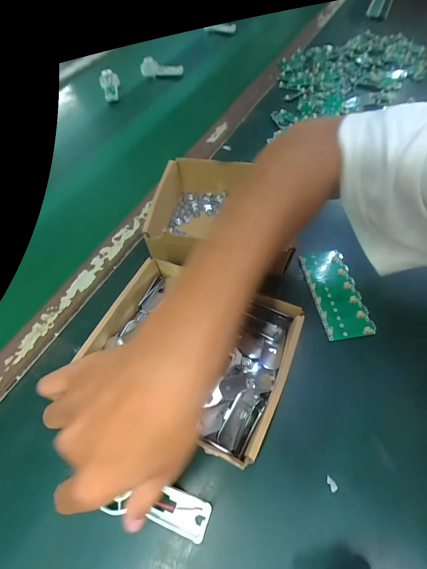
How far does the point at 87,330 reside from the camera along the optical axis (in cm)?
33.6

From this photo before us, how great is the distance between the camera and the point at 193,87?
38.86 inches

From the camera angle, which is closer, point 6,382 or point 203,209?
point 6,382

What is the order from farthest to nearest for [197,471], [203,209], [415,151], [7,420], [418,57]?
[418,57], [203,209], [7,420], [197,471], [415,151]

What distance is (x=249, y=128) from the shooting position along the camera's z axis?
1.737ft

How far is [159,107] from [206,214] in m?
0.49

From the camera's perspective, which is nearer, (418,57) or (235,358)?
(235,358)

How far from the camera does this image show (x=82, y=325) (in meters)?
0.34

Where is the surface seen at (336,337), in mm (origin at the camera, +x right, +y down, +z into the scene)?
(128, 55, 319)

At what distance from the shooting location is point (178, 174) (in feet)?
1.38

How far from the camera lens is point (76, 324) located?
1.107 ft

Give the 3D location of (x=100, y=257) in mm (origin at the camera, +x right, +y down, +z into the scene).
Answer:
(-143, -34, 387)

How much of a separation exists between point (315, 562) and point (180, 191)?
42.0 centimetres

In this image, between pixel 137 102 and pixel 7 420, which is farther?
pixel 137 102

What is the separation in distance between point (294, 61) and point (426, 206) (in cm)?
57.0

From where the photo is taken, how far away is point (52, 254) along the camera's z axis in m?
0.97

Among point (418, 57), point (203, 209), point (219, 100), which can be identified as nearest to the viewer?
point (203, 209)

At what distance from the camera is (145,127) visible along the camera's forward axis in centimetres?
81.2

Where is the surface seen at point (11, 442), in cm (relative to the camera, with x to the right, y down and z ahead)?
(-18.1, 14.2, 27.5)

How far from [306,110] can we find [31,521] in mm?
652

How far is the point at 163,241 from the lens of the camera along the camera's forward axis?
1.104 ft

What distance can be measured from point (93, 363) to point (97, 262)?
0.23 metres

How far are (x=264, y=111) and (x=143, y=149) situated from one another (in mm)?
457
